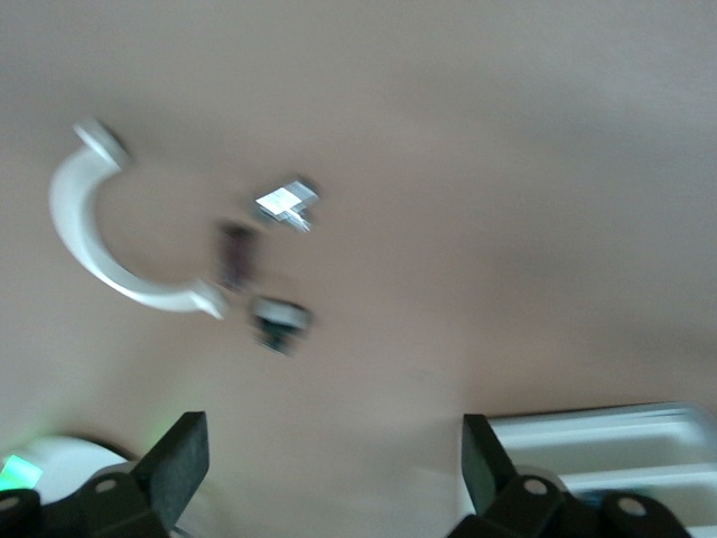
Give the pixel coordinates of a brown block. It may not be in the frame, in which case answer skip.
=> (236,253)
closest to cam between the spot at pixel (236,446) and the spot at pixel (276,71)?
=> the spot at pixel (276,71)
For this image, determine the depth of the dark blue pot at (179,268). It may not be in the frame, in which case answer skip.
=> skip
